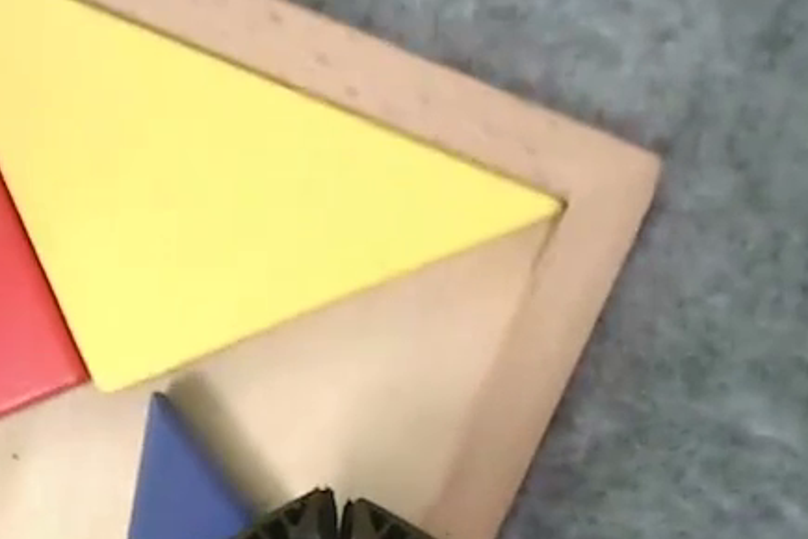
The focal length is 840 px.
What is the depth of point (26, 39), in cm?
11.7
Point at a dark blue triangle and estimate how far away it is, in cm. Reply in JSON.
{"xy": [186, 512], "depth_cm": 12.3}
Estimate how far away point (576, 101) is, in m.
0.12
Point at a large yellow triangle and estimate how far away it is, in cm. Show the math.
Location: (203, 201)
Edges: (102, 386), (235, 65)
Size in pixels = √((235 - 102)² + (386 - 65)²) = 347 px
Real size ≈ 4.9 cm
Distance from the camera = focal length × real size / size in pixels = 840 × 4.9 / 347 = 11.9 cm
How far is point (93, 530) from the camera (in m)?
0.14
